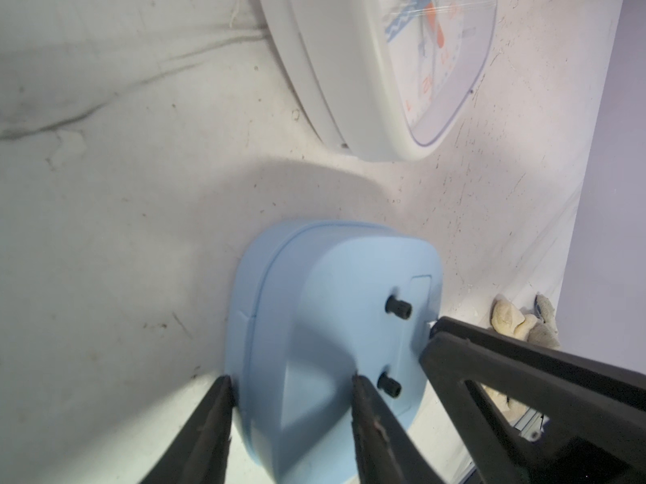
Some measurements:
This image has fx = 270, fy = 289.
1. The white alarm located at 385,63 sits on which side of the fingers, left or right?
It's right for the white alarm located at 385,63.
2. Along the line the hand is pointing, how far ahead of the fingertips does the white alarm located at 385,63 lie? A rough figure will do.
Estimated 3 centimeters.
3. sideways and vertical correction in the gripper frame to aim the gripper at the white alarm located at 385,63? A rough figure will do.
Go 3 centimeters right and 9 centimeters up.
